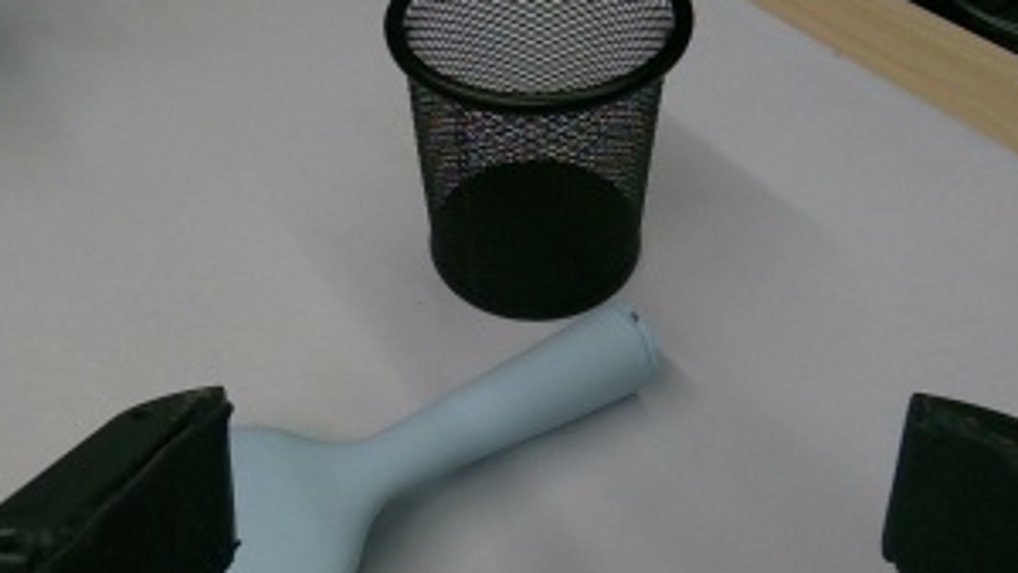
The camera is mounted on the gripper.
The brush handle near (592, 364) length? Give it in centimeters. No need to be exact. 10 centimeters
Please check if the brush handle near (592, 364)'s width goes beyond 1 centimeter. yes
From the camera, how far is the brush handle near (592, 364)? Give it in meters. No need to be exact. 0.23 meters
